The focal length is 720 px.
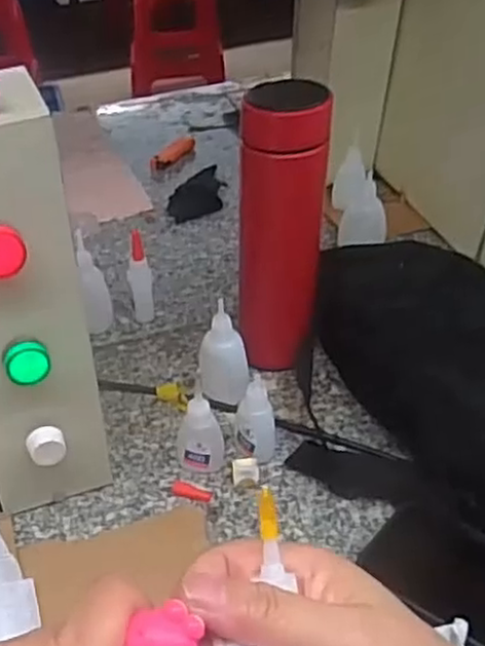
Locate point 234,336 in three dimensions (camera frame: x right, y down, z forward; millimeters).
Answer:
(-8, 12, 588)

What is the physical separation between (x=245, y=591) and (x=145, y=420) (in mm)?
381

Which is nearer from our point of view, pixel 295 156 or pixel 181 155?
pixel 295 156

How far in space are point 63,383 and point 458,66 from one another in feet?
1.75

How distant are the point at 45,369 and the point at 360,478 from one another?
249 mm

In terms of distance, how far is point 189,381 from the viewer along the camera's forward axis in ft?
2.10

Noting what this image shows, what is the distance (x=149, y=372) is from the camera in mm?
650

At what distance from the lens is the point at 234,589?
0.737 feet

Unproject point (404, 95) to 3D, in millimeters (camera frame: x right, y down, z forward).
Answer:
(169, -241, 863)

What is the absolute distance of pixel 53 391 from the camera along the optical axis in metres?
0.46

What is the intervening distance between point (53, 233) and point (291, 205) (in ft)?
0.74

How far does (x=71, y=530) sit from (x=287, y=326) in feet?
0.81

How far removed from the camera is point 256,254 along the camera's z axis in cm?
60.0

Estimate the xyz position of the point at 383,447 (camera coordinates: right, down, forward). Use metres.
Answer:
(0.108, 0.099, 0.575)

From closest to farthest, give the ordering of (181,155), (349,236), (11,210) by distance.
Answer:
1. (11,210)
2. (349,236)
3. (181,155)

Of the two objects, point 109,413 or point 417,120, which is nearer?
point 109,413

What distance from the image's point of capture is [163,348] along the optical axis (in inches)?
26.68

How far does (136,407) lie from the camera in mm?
609

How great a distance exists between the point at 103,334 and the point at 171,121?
1.697 feet

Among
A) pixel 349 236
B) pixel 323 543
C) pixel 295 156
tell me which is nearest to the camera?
pixel 323 543

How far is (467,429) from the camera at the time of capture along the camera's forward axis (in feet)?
1.64

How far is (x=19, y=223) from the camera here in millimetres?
387

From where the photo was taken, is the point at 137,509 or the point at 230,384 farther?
the point at 230,384
